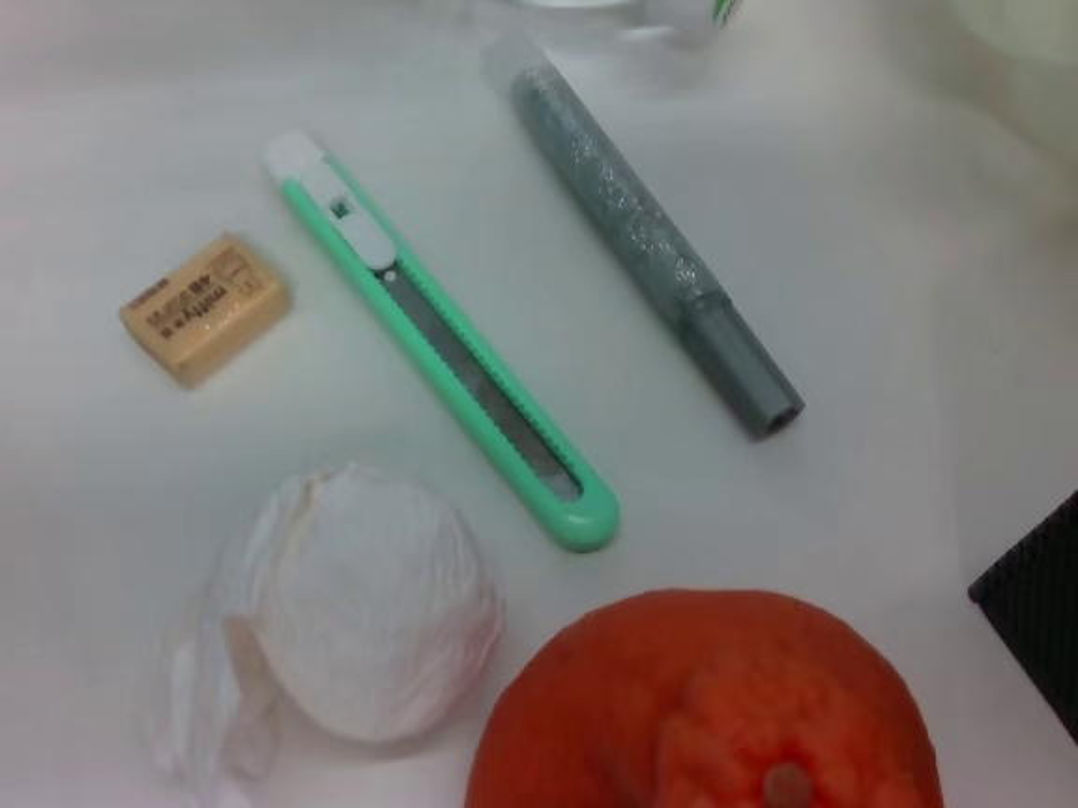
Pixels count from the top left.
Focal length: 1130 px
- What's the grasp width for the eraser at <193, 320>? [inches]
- 1.3 inches
